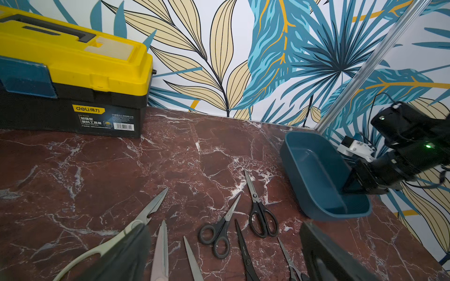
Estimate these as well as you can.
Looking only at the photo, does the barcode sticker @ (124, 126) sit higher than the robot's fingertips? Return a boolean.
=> True
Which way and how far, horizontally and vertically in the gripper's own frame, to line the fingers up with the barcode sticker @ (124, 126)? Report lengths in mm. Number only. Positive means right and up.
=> (-238, -55)
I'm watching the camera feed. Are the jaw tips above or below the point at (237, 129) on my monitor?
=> Below
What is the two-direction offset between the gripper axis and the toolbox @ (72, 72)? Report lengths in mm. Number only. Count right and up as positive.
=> (-262, 62)
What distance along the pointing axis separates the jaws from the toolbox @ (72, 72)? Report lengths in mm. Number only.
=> 228
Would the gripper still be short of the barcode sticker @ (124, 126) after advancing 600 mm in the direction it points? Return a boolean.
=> False
